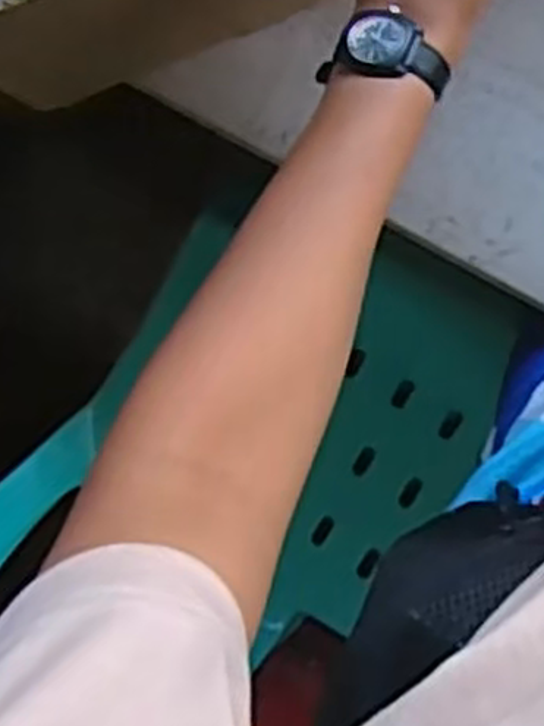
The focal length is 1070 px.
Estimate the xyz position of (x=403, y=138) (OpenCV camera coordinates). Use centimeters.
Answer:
(5.6, -9.5, 44.9)

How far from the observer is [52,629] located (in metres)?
0.303

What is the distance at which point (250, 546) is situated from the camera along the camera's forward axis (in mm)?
380

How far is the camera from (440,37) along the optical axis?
46.0 centimetres

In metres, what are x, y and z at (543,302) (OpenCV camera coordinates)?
(0.160, -0.035, 0.626)

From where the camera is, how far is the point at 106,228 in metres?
1.507

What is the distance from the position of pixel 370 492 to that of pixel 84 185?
692 millimetres

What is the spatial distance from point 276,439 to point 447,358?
1.863ft

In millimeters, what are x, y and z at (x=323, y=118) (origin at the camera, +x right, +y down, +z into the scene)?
(21, -103, 446)

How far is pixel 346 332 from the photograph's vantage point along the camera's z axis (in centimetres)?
43.0

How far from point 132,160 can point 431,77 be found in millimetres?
1094

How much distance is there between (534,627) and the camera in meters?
0.386

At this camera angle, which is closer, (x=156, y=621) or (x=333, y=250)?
(x=156, y=621)

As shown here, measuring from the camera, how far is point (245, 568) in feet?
1.240

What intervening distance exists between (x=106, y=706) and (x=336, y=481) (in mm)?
739

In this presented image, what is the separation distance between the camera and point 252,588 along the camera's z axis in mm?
380

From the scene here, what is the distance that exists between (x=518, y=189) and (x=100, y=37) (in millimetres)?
255

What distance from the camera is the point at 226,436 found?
385 mm

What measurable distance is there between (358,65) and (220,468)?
0.185 m
